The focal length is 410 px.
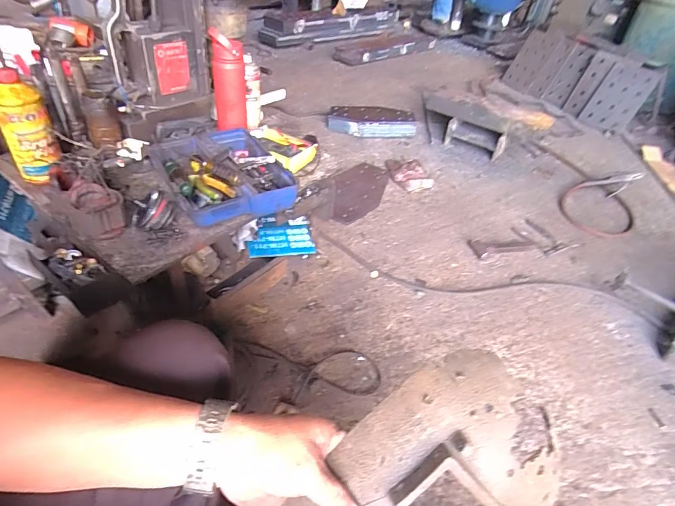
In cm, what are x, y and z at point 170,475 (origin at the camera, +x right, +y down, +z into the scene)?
(-13.3, 17.7, 32.5)

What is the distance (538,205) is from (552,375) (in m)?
0.833

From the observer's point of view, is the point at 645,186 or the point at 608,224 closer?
the point at 608,224

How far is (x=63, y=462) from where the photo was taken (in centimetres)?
30.9

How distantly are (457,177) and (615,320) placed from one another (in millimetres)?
818

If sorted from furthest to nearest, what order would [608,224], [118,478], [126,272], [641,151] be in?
[641,151], [608,224], [126,272], [118,478]

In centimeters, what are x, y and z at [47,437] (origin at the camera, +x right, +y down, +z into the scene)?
(-21.8, 13.9, 30.7)

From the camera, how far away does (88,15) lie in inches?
52.26

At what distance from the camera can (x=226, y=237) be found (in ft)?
3.591

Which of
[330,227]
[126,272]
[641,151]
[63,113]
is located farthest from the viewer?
[641,151]

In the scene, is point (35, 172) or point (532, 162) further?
point (532, 162)

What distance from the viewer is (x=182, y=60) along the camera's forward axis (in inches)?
39.34

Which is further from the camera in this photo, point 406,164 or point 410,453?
point 406,164

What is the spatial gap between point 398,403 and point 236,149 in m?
0.825

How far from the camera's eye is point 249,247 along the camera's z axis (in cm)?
108.5

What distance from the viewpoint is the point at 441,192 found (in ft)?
5.326

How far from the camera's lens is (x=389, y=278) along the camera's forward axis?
1.215 metres

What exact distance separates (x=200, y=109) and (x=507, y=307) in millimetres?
1014

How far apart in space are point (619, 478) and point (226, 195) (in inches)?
38.81

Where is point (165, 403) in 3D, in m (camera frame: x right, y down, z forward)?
(-0.145, 0.126, 0.343)

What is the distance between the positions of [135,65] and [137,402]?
0.943m

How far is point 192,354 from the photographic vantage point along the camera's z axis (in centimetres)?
42.4

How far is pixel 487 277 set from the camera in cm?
126.9
